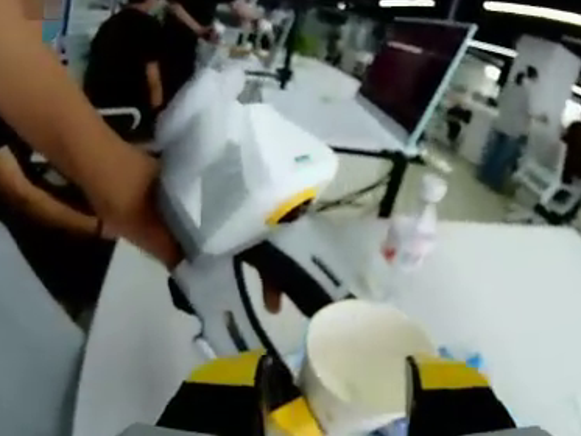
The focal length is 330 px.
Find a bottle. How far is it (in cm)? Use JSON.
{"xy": [411, 235], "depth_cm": 37.0}
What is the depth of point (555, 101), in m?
3.941
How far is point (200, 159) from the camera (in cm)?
11.9
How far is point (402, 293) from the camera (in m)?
0.451
